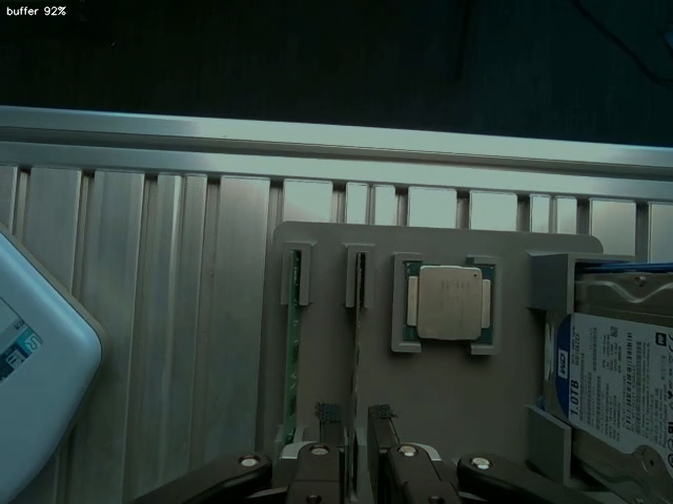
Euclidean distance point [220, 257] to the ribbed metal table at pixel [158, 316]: 0.054 meters
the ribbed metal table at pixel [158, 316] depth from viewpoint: 0.258 meters
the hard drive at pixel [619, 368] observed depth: 0.185 meters
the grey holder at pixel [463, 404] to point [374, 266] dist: 0.104 meters
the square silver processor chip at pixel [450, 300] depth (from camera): 0.240 meters
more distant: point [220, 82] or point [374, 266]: Point [220, 82]
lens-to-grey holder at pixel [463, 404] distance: 0.251 meters
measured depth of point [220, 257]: 0.260 meters
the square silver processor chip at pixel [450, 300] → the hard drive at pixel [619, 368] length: 0.087 meters
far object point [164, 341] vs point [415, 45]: Point [415, 45]
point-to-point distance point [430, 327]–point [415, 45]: 1.133 meters
